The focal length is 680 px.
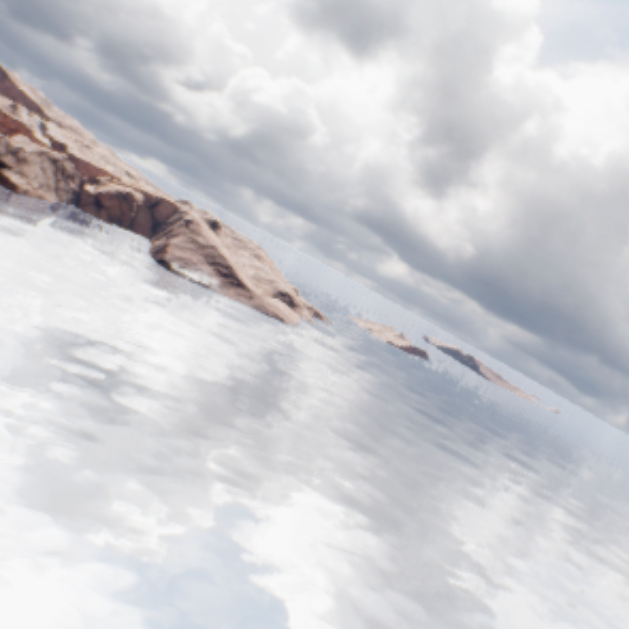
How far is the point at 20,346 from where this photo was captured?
196 ft

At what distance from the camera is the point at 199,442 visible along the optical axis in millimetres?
58102

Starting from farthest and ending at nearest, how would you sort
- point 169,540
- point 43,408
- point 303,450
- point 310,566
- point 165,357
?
1. point 165,357
2. point 303,450
3. point 43,408
4. point 310,566
5. point 169,540

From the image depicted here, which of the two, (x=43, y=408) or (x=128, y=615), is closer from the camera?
(x=128, y=615)

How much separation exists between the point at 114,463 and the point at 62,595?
14.9 m

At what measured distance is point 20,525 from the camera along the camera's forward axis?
3658cm

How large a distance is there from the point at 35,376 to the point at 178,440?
1147 cm

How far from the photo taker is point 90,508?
4110 cm

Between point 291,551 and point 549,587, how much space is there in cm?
3244

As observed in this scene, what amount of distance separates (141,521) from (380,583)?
1762 centimetres

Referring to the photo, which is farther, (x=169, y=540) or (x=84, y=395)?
(x=84, y=395)

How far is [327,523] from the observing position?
54.6m

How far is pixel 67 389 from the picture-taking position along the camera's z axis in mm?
55739

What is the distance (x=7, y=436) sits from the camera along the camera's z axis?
146 ft

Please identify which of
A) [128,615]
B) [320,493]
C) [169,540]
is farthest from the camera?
[320,493]

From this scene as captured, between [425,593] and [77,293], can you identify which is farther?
[77,293]

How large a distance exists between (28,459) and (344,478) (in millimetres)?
31711

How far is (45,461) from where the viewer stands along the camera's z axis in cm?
4378

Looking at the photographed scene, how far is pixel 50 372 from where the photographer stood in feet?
188

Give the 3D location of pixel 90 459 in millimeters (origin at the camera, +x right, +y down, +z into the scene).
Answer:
(-13746, 9227, 46631)

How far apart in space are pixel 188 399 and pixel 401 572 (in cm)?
2617

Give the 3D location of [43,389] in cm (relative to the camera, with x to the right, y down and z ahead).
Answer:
(-1911, 541, 5370)

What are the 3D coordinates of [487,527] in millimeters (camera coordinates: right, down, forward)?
(19581, 23709, 74332)
